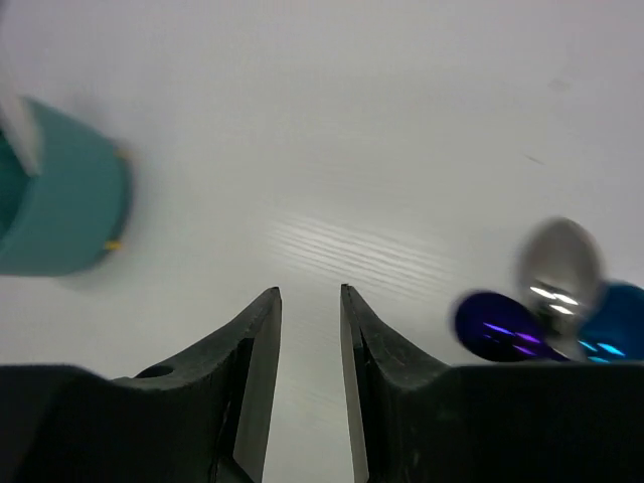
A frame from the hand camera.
depth check: point (71, 82) beyond point (613, 76)?
Answer: yes
please estimate depth for point (625, 100)
Answer: 240 millimetres
Give me the range from the camera to point (56, 280).
Answer: 393 millimetres
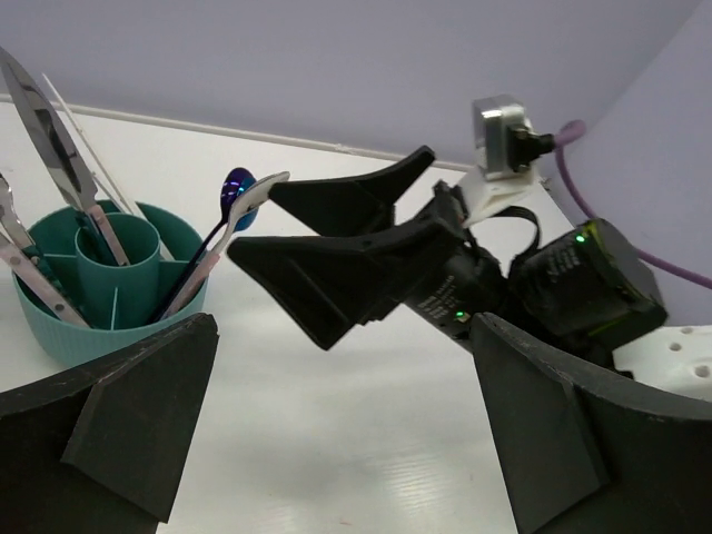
depth check: point (374, 151) beyond point (596, 438)?
Answer: yes
please estimate depth for point (607, 125)
Answer: 923 millimetres
Give me the range from the camera to point (526, 235).
Answer: 824 millimetres
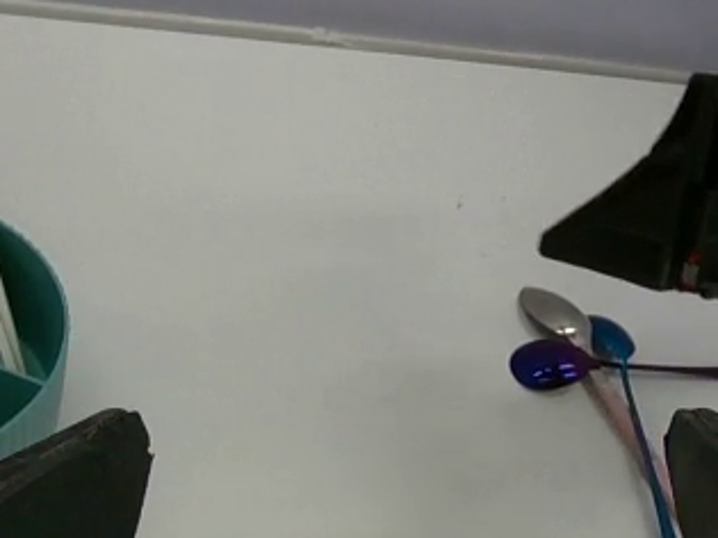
depth check: point (411, 454) beyond point (33, 131)?
Answer: no
please estimate depth for point (573, 83)
Answer: 869 millimetres
Give me the range from the camera to point (304, 274).
Answer: 582 millimetres
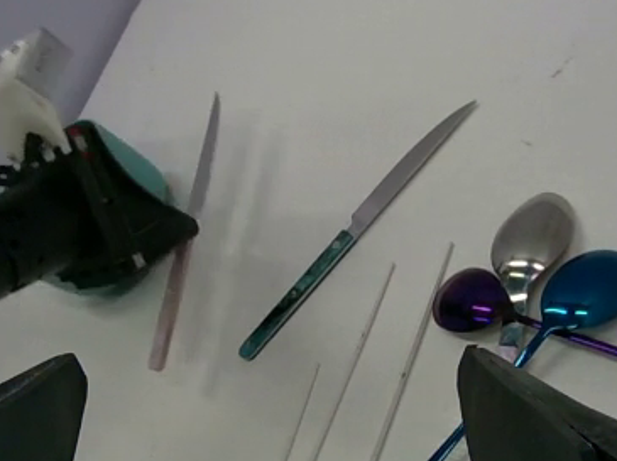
depth check: point (472, 191) beyond point (112, 53)?
Answer: no
please estimate depth for point (514, 215)
Answer: 370 millimetres
Give me the range from the camera to point (551, 142).
Answer: 394 millimetres
